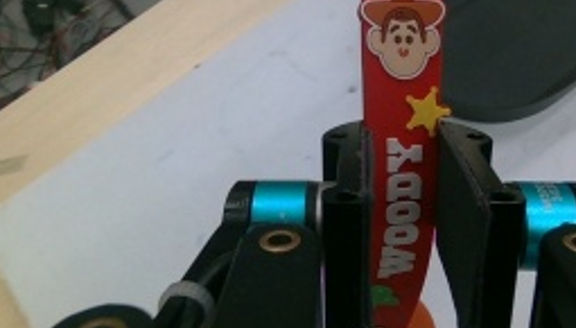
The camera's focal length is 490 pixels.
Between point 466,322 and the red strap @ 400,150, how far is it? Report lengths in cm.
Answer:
~4.5 cm
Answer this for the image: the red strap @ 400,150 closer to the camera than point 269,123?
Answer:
yes
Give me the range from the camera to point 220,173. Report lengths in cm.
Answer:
~35.7 cm
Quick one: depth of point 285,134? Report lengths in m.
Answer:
~0.355 m
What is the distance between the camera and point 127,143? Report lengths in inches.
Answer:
~14.9 in
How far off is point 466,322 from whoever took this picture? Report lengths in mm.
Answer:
~83 mm
